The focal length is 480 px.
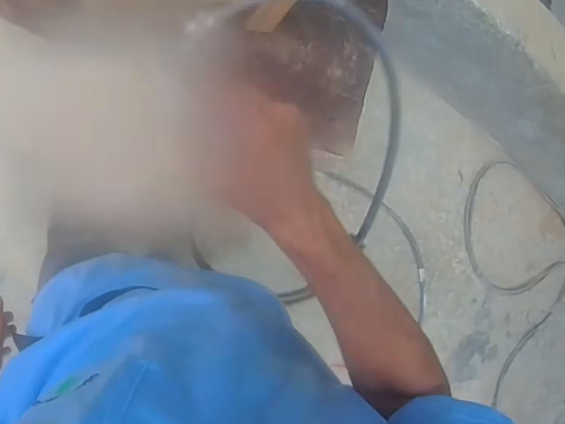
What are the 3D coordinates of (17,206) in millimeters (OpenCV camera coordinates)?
(-731, -1, 1186)

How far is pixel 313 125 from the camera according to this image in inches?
30.89

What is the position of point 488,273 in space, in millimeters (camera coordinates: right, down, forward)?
(819, 258, 1731)

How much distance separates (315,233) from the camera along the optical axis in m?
0.352

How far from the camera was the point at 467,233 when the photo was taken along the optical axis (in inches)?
67.04

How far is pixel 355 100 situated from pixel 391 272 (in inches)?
36.40

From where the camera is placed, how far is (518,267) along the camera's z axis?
177.1 cm

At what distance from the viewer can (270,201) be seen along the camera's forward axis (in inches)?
13.20

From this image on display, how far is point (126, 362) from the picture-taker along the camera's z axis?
0.295 metres

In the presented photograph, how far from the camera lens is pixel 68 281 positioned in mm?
532

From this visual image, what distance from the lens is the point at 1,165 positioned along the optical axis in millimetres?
1170

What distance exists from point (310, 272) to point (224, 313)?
119 millimetres

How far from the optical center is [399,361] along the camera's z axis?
36.6 centimetres

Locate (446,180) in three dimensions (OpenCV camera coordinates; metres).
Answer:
(0.608, -0.089, 1.674)
